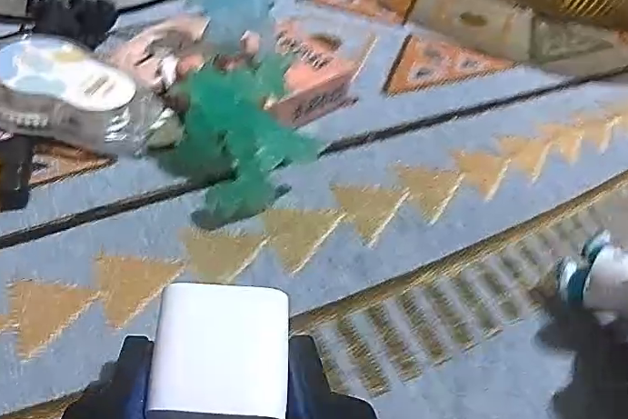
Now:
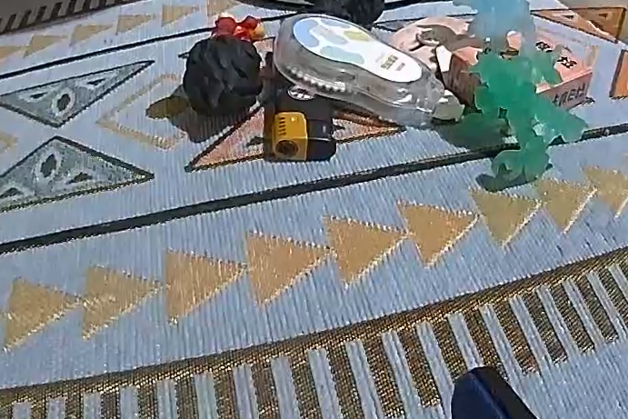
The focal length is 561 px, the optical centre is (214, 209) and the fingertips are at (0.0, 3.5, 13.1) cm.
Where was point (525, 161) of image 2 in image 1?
[242, 193]
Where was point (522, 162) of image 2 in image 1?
[237, 195]
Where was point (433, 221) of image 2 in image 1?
[129, 274]
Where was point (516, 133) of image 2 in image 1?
[239, 157]
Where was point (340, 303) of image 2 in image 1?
[16, 381]
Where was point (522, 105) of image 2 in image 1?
[243, 125]
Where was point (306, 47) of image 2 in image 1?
[2, 80]
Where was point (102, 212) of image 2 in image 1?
out of view
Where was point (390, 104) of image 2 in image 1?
[96, 135]
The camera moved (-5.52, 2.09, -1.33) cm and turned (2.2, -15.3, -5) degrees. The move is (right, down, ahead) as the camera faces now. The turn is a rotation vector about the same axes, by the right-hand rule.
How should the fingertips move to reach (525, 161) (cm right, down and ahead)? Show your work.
Match in image 1: (242, 193)
Lens distortion: too large to triangulate
Estimated depth ≈ 17.3 cm
Right of the camera ≈ 10.8 cm
Down from the camera ≈ -1.7 cm
Offset = (right, down, depth) - fingertips = (10.8, -1.7, 17.3) - (0.0, 3.5, 13.1) = (10.8, -5.2, 4.2) cm
Between the fingers? no
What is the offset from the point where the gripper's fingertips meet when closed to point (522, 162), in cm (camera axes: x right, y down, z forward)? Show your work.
Match in image 1: (237, 195)
Lens distortion: too large to triangulate
Estimated depth ≈ 17.3 cm
Right of the camera ≈ 10.7 cm
Down from the camera ≈ -1.6 cm
Offset = (right, down, depth) - fingertips = (10.7, -1.6, 17.3) - (0.0, 3.5, 13.1) = (10.7, -5.1, 4.2) cm
Between the fingers? no
